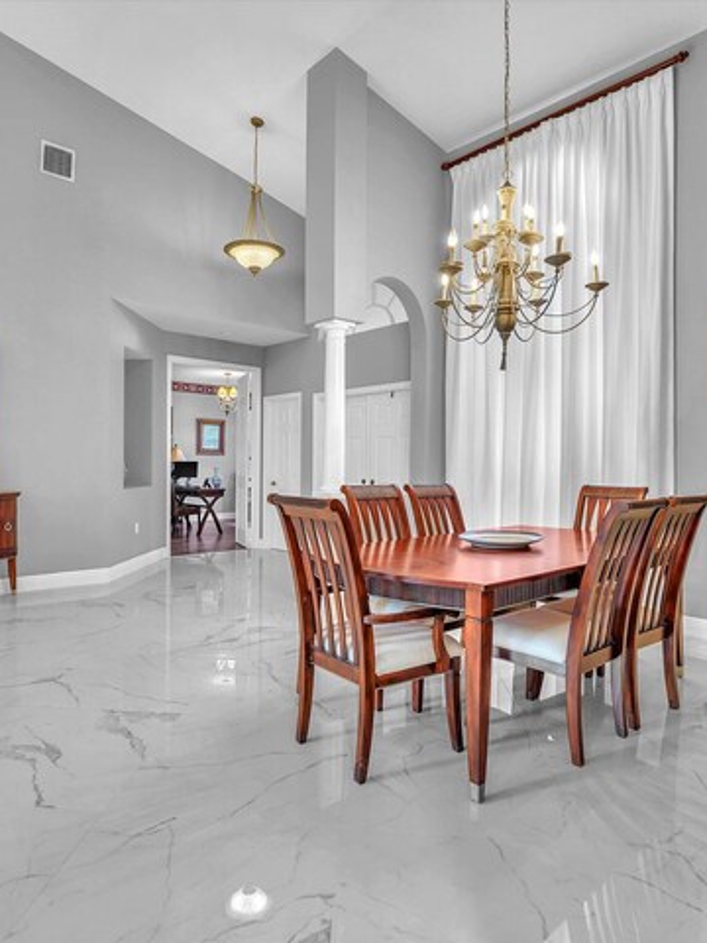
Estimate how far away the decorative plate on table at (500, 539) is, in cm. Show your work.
Opposite edges: (459, 539), (542, 539)
True size ≈ 35.4 cm
Size in pixels = 542 - 459 = 83 px
Focal length ≈ 620 px
Distance = focal length * true size / size in pixels = 620 * 35.4 / 83 = 264.4 cm
